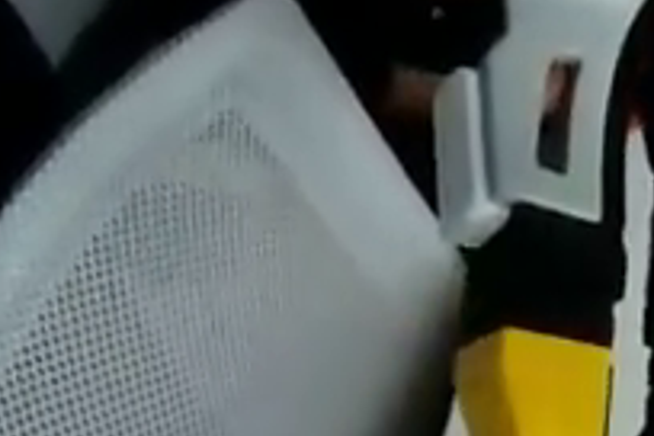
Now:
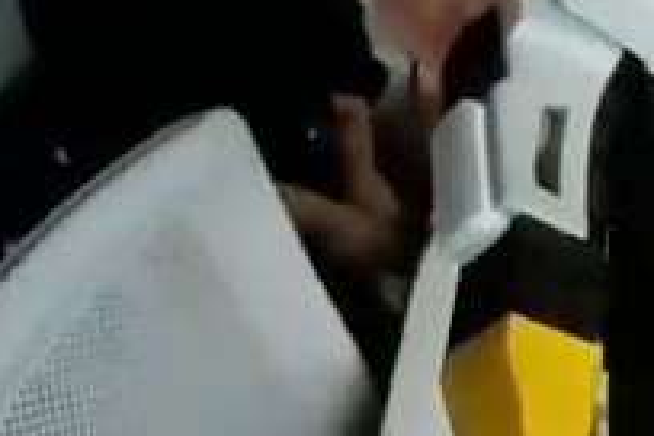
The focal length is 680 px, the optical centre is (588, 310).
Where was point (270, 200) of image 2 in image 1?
[334, 81]
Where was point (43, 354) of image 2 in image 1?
[65, 268]
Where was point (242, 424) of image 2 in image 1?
[308, 327]
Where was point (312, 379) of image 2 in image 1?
[396, 275]
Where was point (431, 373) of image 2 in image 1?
hidden
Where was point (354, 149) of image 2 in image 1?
hidden
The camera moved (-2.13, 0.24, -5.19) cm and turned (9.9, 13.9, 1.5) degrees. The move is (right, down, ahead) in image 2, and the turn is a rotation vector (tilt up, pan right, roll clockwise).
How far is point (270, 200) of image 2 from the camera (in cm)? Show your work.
In image 1: (334, 81)
Lens distortion: too large to triangulate
Estimated depth: about 30.1 cm
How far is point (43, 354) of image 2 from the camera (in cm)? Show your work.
In image 1: (65, 268)
Lens distortion: too large to triangulate
Estimated depth: about 18.3 cm
